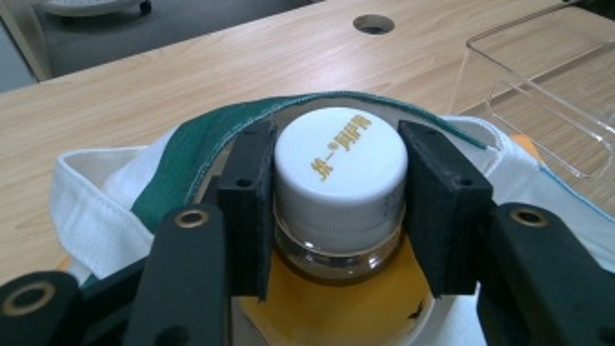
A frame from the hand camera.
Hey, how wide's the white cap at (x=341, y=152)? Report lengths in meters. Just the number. 0.025
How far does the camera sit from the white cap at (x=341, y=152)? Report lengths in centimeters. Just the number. 8.3
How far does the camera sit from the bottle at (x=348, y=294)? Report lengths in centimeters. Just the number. 8.3
